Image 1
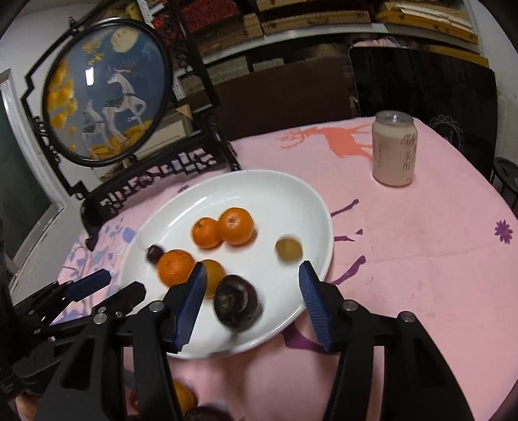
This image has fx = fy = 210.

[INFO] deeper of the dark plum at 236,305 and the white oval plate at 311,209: white oval plate
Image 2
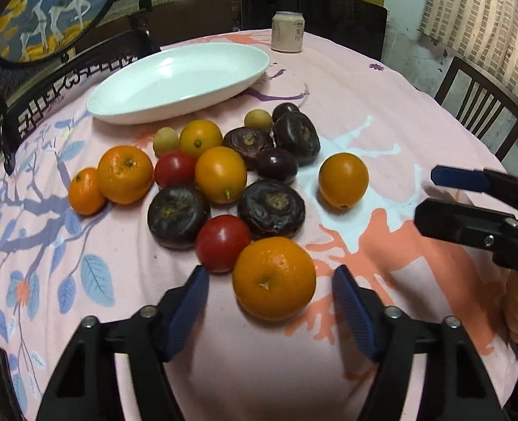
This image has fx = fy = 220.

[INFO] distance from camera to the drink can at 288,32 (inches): 12.7
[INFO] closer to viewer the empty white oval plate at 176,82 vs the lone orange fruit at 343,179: lone orange fruit
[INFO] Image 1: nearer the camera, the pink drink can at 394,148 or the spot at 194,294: spot at 194,294
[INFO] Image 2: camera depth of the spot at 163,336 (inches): 2.5
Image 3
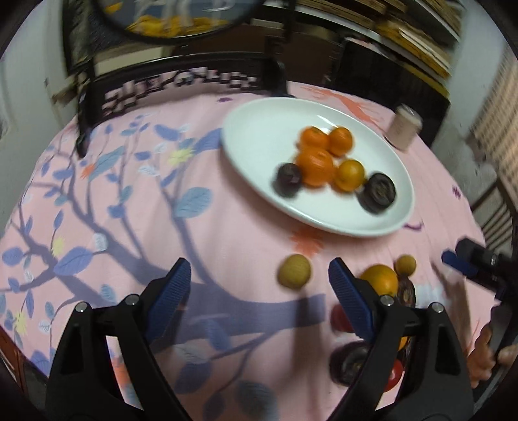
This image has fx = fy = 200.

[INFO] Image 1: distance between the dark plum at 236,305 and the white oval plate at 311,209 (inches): 4.9
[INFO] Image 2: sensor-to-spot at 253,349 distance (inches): 3.9
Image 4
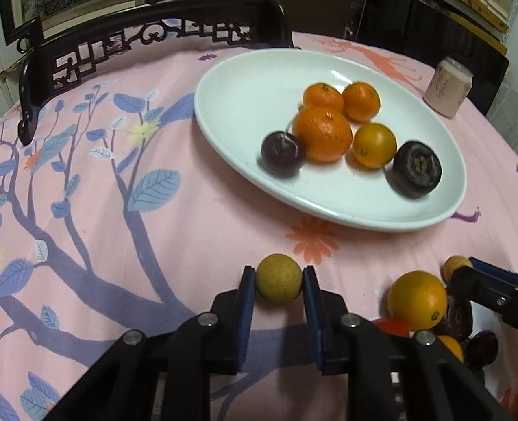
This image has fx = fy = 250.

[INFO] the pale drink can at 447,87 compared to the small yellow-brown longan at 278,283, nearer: small yellow-brown longan
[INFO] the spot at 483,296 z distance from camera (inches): 3.7
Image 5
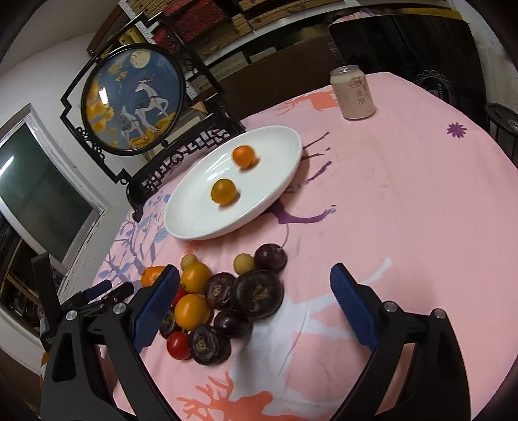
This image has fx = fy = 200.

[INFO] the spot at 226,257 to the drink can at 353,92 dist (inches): 12.2
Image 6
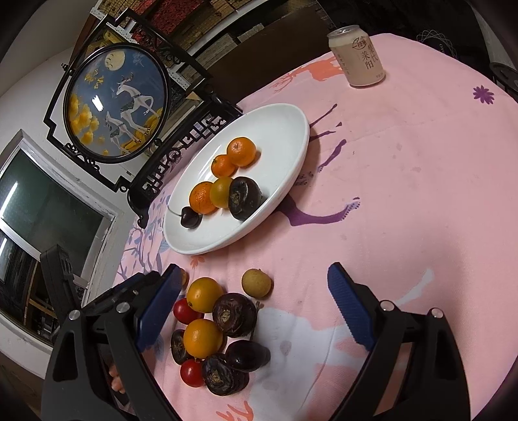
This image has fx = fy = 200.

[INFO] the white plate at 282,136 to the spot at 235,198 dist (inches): 4.6
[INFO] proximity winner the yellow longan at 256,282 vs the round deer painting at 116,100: yellow longan
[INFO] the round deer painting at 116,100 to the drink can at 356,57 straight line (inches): 19.0
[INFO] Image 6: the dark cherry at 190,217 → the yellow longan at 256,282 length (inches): 6.0
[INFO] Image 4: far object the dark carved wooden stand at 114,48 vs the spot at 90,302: dark carved wooden stand at 114,48
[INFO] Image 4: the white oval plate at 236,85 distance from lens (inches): 8.7
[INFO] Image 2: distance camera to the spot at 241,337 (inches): 4.0
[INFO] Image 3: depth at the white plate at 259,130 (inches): 10.0
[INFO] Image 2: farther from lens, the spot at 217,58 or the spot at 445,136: spot at 217,58
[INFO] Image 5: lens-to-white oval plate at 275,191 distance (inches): 8.4
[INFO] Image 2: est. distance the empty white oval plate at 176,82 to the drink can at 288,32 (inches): 9.4
